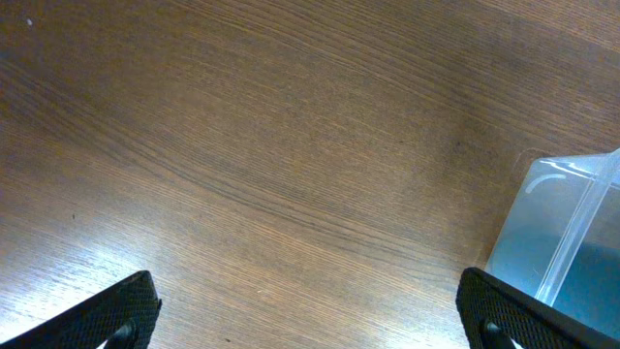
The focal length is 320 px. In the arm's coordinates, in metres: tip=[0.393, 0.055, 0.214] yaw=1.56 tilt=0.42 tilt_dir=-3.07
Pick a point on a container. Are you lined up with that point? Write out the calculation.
Container: pixel (554, 258)
Where the gripper would land: (317, 200)
Error right in the image ~ 0.161 m
Error up in the image ~ -0.026 m
Image right, in the arm's axes = (cos(yaw), sin(yaw)) = (cos(1.56), sin(1.56)) = (0.011, 1.000)
Image up, in the arm's axes = (-sin(yaw), cos(yaw)) = (-1.000, 0.011)
Move = error right * image right + error up * image up = 0.161 * (0.011, 1.000) + (-0.026) * (-1.000, 0.011) = (0.028, 0.161) m
New position = tip + move = (0.393, 0.055) + (0.028, 0.161) = (0.421, 0.216) m
Length of the move = sqrt(0.028**2 + 0.161**2) = 0.163 m
Lined up (within 0.02 m)? 0.163 >= 0.02, so no
